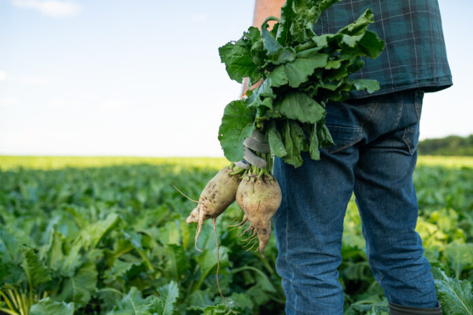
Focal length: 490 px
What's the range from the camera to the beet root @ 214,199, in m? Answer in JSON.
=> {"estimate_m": 1.270}
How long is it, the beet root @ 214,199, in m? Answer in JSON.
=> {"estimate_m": 0.220}
